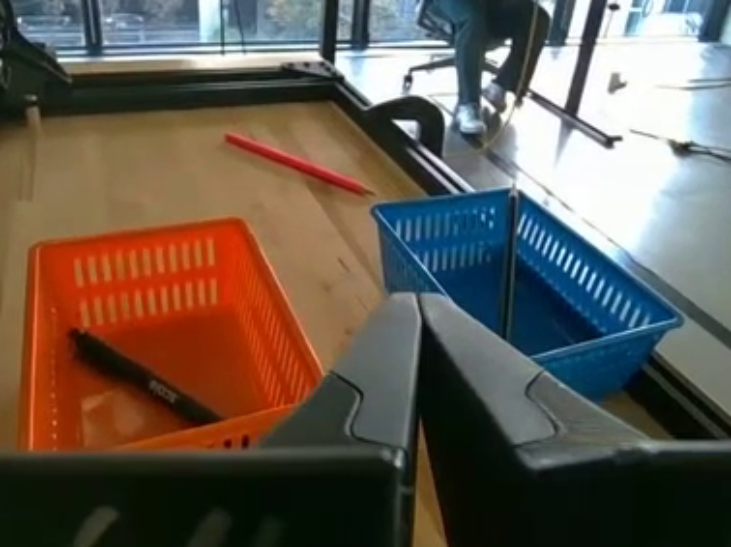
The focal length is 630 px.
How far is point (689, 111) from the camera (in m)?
3.526
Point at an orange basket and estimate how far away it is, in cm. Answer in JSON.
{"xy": [169, 327], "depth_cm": 35.6}
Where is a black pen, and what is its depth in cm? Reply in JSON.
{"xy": [138, 370], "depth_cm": 31.4}
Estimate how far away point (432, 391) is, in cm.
8.8
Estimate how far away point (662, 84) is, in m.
3.944
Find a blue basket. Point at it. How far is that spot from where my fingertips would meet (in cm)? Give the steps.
Where the fingertips would meet: at (426, 319), depth ≈ 10.9 cm
Blue basket: at (526, 283), depth ≈ 41.6 cm
Forward = object depth − fingertip depth = 41.6 − 10.9 = 30.7 cm
Right of the fingertips ≈ 9.6 cm
Down from the fingertips ≈ 2.8 cm
Distance = √(forward² + right² + down²) = √(30.7² + 9.6² + 2.8²) = 32.3 cm
